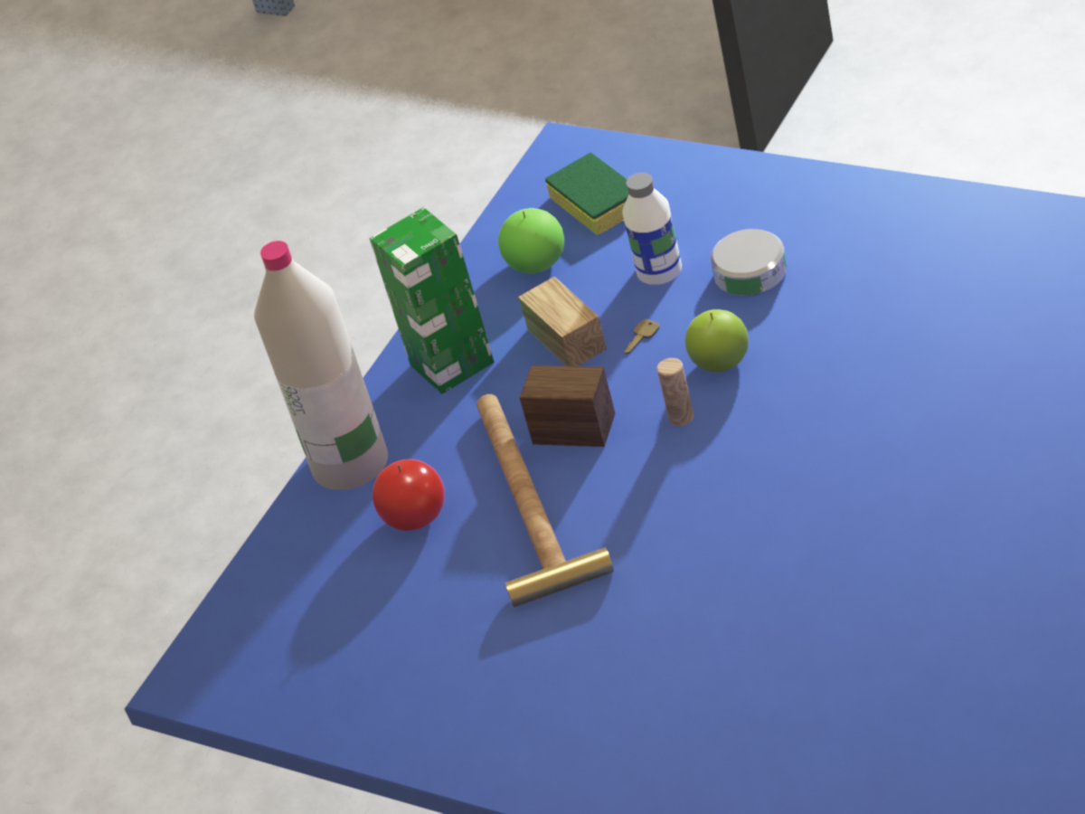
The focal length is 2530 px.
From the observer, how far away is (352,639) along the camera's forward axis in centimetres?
262.6

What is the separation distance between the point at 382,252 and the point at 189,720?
557mm

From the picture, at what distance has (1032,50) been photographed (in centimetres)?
437.1

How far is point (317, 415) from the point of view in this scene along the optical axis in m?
2.718

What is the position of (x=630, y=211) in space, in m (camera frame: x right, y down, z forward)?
(0.100, -0.223, 2.882)

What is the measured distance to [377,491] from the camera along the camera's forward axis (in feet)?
8.838

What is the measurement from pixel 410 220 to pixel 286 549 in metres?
0.389

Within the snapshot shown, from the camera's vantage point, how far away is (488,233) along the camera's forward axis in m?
3.073

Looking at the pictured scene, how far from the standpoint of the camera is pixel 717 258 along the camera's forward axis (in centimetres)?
289.7

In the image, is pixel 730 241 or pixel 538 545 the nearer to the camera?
pixel 538 545

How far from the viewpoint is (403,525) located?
2692mm

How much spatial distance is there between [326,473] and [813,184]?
2.279ft

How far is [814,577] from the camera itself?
100.72 inches

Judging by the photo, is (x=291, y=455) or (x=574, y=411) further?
(x=291, y=455)

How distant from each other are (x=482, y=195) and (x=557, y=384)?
1690 mm

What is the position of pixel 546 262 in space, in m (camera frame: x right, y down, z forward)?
(0.005, -0.169, 2.967)
